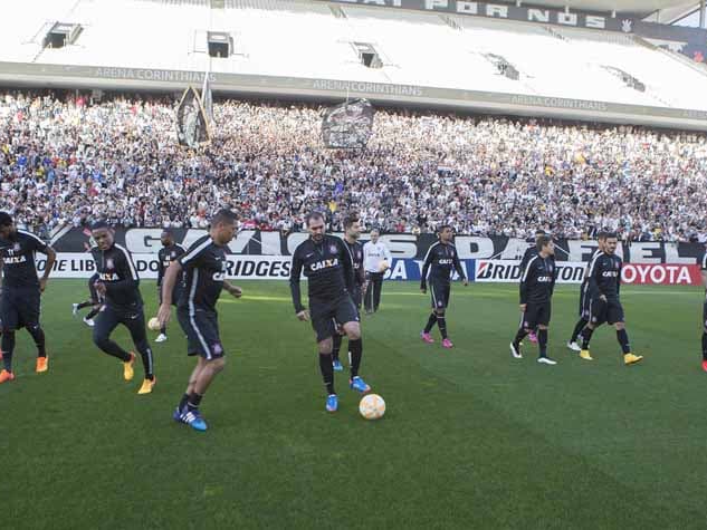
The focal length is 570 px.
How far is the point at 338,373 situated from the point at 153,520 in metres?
4.68

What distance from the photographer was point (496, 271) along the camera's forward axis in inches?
1057

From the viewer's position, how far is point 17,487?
4182 millimetres

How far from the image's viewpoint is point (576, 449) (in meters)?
5.41

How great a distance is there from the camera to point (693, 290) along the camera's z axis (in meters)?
25.3

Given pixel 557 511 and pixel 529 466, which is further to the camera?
pixel 529 466

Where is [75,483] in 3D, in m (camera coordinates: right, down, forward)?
(-2.13, 1.68, 4.27)

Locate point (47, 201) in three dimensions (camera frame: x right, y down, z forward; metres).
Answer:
(-15.04, -3.13, 27.35)

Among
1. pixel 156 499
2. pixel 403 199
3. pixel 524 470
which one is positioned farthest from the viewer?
pixel 403 199

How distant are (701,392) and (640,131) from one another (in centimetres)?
4593

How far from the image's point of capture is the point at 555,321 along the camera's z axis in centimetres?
1436

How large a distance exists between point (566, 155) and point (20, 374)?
3990cm

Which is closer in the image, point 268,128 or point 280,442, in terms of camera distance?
point 280,442

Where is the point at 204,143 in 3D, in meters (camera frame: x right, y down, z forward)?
(-7.62, -6.24, 28.97)

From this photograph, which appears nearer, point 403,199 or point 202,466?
point 202,466

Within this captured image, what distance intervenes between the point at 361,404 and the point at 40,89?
4040 centimetres

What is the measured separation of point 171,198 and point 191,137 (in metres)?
3.24

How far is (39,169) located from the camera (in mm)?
29488

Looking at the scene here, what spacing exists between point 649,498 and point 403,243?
72.4ft

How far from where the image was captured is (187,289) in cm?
563

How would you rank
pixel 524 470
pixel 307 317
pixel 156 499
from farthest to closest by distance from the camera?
pixel 307 317, pixel 524 470, pixel 156 499

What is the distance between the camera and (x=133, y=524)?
12.2 ft

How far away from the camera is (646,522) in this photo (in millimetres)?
4043
